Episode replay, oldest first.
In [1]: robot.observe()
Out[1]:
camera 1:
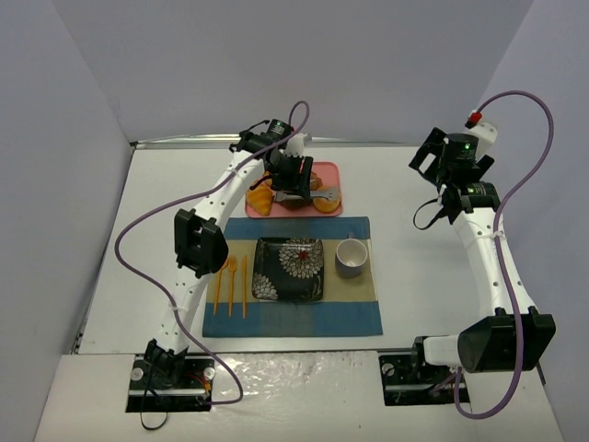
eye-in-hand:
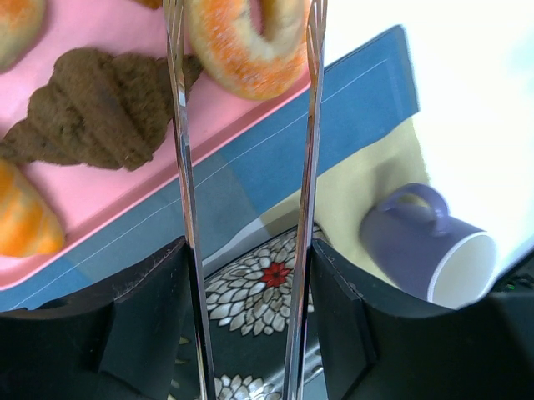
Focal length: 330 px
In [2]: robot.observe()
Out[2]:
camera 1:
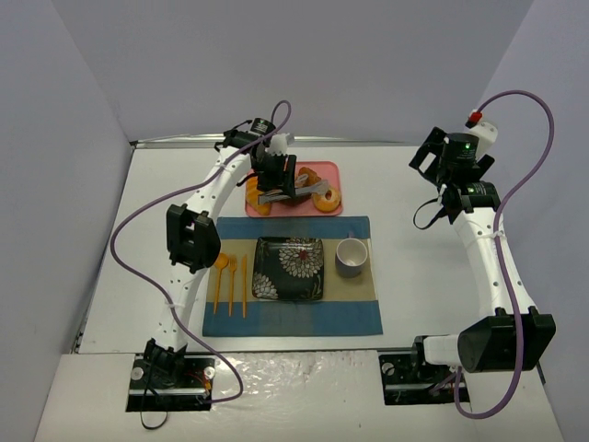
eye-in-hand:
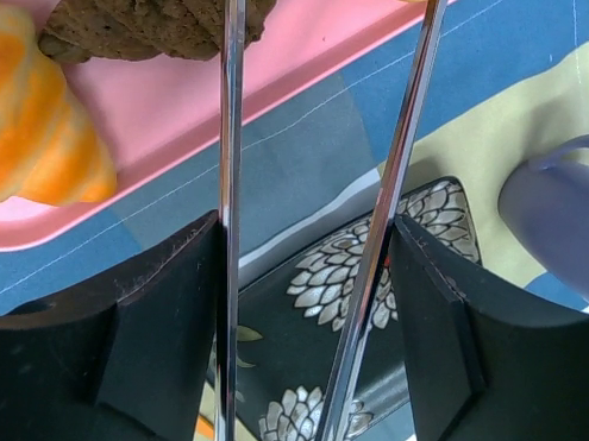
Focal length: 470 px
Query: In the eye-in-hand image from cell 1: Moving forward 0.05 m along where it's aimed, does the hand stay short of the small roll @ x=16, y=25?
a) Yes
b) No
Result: a)
